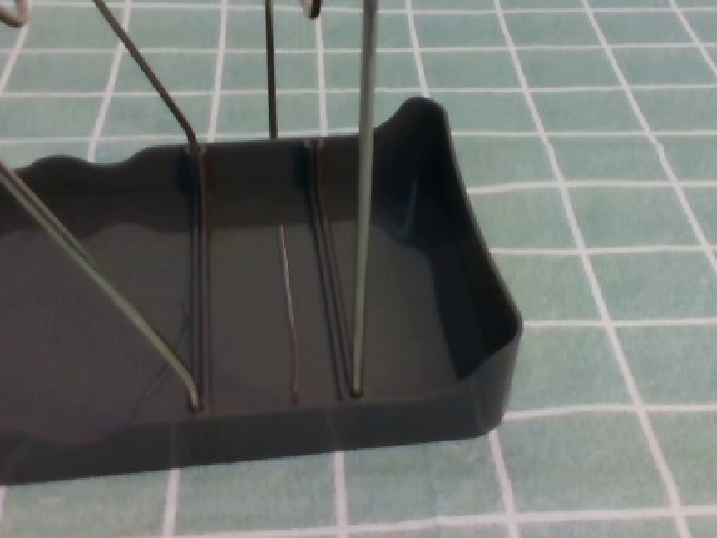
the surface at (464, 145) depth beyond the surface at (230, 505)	0.14 meters
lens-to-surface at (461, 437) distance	0.33 meters
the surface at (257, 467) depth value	0.32 meters
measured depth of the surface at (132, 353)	0.36 meters
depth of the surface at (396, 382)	0.35 meters
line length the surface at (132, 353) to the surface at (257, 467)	0.07 meters
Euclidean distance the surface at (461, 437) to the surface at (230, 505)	0.08 meters
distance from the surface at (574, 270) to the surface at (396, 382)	0.09 meters
